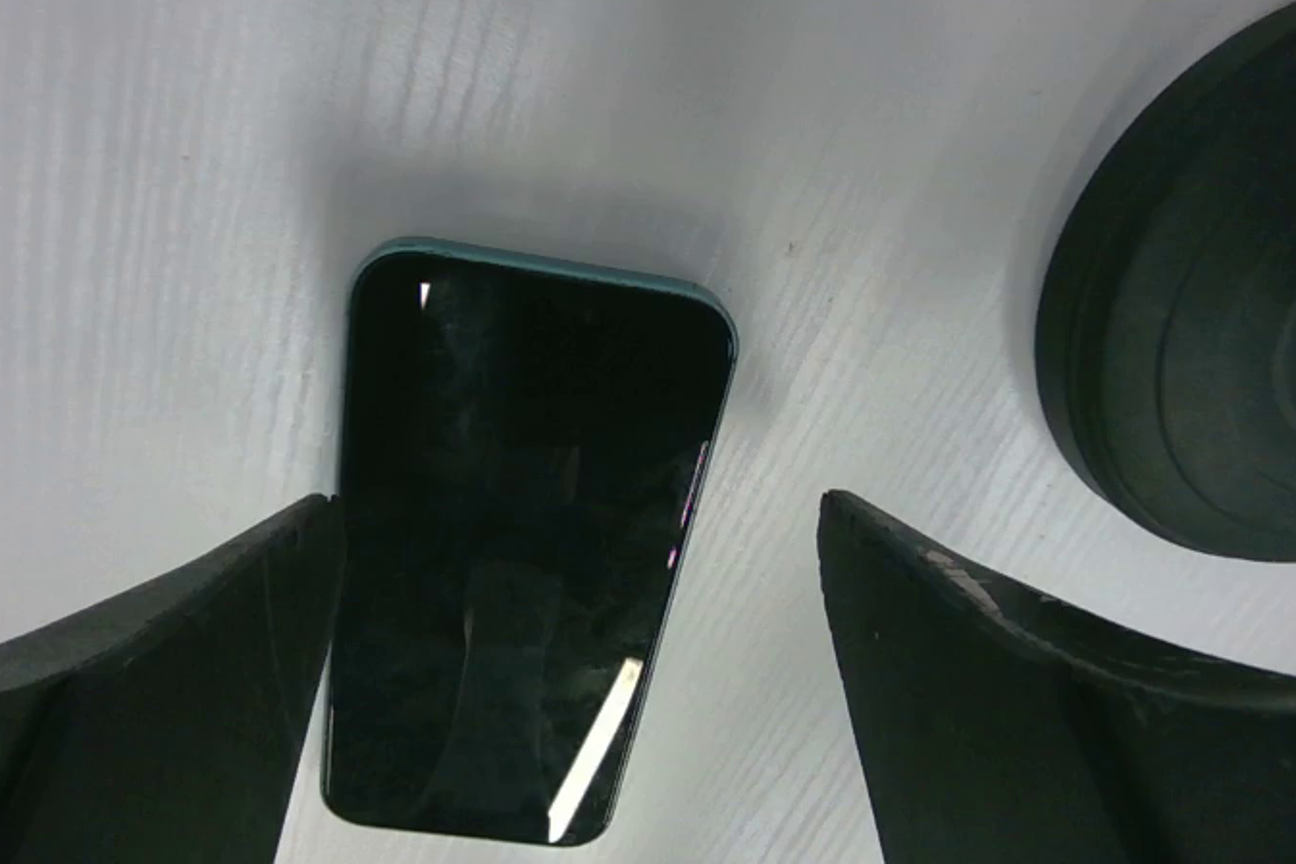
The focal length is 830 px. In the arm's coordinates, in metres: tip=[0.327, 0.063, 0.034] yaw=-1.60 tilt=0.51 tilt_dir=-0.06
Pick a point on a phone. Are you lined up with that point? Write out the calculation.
Phone: at (538, 368)
Going straight down, the gripper lands at: (577, 474)
Error right in the picture ~ -0.008 m
Error up in the picture ~ 0.022 m
Picture right, in the arm's axes = (cos(yaw), sin(yaw)) = (cos(-1.60), sin(-1.60)) = (-0.029, -1.000)
Picture up, in the arm's axes = (-sin(yaw), cos(yaw)) = (1.000, -0.029)
Move = error right * picture right + error up * picture up = -0.008 * (-0.029, -1.000) + 0.022 * (1.000, -0.029) = (0.022, 0.007) m
Goal = tip + move = (0.327, 0.063) + (0.022, 0.007) = (0.349, 0.070) m
Length of the move = sqrt(0.022**2 + 0.007**2) = 0.023 m
Lined up (within 0.02 m)? 0.023 >= 0.02, so no
